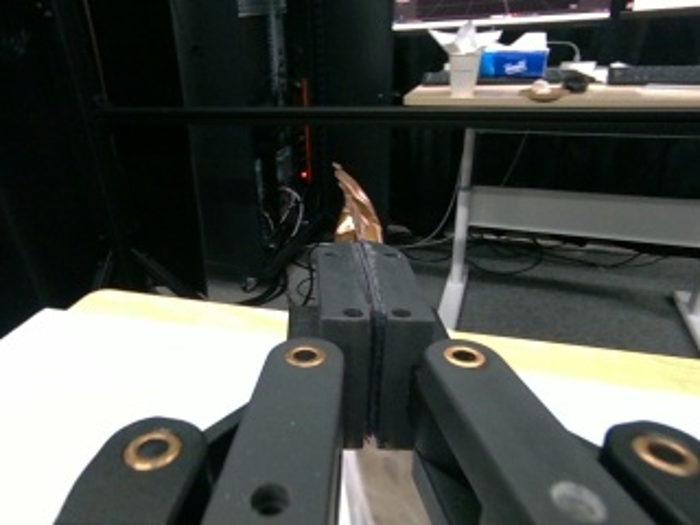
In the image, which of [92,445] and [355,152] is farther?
[355,152]

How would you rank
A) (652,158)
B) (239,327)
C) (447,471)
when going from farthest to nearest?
(652,158)
(239,327)
(447,471)

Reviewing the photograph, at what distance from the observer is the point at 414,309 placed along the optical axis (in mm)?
86

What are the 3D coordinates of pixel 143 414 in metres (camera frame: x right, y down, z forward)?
(-0.180, 0.132, 0.399)

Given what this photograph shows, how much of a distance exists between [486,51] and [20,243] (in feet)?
4.41

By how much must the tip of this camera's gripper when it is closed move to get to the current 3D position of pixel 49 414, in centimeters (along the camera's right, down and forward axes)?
(-26.2, 12.6, 28.1)

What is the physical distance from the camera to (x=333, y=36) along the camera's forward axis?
167.8 cm

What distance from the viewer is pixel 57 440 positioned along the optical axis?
1.209 ft

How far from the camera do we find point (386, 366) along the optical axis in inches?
3.28

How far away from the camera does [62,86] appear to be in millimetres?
1223

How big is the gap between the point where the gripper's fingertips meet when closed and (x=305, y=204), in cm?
199.4

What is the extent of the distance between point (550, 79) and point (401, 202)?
0.94 m

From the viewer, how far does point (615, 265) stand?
1968 mm

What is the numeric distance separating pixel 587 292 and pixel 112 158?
169.0 centimetres

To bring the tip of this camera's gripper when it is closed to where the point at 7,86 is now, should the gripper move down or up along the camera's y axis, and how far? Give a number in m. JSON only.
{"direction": "up", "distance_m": 0.449}

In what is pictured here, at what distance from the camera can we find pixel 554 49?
4.853 ft

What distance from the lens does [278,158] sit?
1.96 meters

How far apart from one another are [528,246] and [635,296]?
0.47 m

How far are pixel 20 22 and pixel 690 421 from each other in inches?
59.50

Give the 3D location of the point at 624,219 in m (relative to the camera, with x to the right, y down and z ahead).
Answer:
(0.910, -0.143, 1.651)

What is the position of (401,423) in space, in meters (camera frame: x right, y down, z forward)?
(0.009, 0.029, 0.086)

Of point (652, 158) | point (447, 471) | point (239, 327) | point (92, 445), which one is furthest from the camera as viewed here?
point (652, 158)

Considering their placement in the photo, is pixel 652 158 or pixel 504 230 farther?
pixel 504 230

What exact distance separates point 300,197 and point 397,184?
16.70 inches

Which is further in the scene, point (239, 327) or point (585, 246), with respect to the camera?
point (585, 246)

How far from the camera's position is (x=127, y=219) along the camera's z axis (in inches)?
58.03

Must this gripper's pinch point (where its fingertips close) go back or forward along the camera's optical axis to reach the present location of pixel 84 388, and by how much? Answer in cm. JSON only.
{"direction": "forward", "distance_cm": 30.9}
